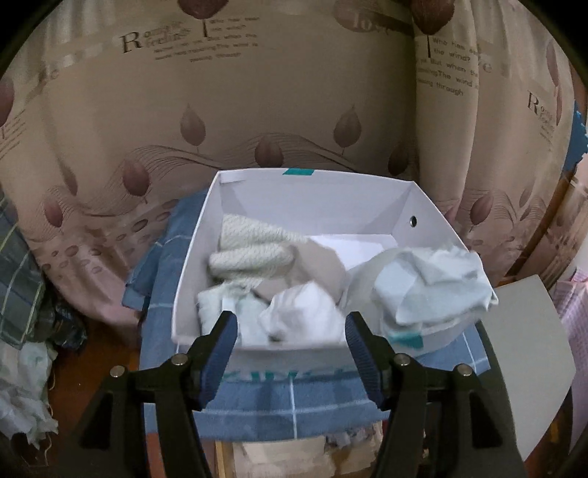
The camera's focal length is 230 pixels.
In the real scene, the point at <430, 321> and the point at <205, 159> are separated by 46.8 cm, point to point.
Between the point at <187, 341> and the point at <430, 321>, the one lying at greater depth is the point at <430, 321>.
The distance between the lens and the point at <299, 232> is 36.1 cm.
